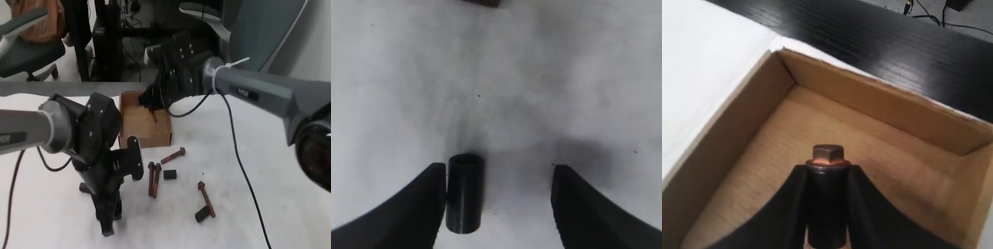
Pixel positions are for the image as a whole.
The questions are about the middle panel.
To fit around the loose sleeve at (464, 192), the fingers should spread 1.8 cm.
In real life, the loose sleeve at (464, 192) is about 3.8 cm long.
